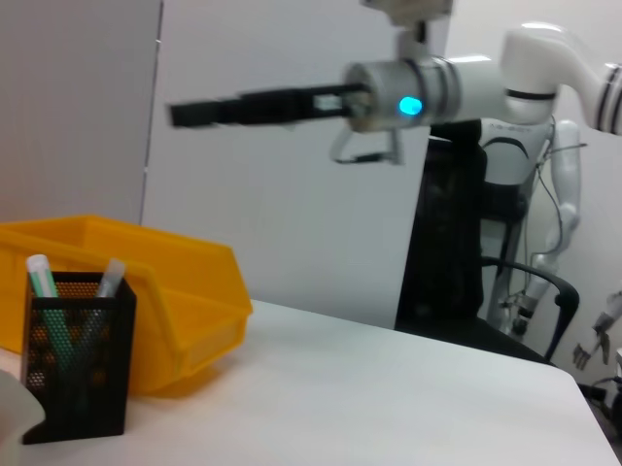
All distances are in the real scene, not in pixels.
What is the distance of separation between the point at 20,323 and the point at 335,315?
45.6 cm

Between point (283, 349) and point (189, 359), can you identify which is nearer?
point (189, 359)

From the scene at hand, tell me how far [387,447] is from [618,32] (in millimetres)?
2470

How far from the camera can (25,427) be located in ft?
1.131

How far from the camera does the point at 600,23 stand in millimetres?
2415

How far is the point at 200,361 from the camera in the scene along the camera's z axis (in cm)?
52.7

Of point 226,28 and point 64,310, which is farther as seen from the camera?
point 226,28

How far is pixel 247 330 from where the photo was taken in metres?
0.726

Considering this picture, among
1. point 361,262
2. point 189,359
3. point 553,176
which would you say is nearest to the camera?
point 189,359

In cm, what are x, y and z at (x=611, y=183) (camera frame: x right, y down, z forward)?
(129.8, -22.2, 253.1)

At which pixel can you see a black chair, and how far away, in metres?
(526, 282), 2.377 metres

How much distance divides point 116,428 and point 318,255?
46.9cm

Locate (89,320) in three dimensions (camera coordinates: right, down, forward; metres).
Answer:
(-0.153, 0.061, 0.425)

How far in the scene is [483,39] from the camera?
98.50 inches

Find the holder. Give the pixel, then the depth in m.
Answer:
(79,358), 0.428 m

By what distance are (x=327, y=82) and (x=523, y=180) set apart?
1690 mm

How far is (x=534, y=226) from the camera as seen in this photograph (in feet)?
8.005

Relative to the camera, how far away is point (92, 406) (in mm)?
439

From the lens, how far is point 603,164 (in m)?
2.523
